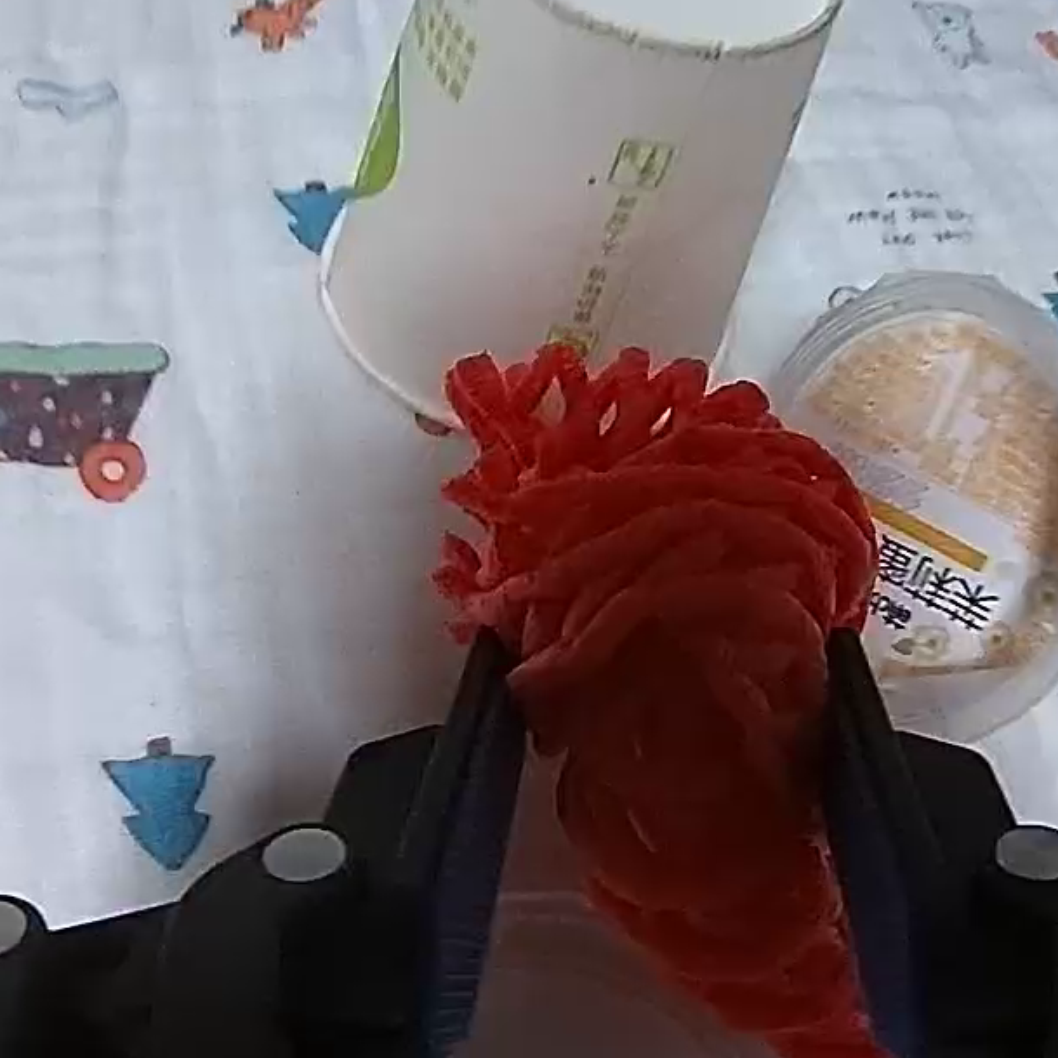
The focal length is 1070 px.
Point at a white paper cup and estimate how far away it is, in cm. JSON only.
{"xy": [607, 56], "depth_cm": 11.9}
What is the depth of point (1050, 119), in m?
0.28
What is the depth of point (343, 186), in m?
0.20
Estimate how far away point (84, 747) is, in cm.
13.2
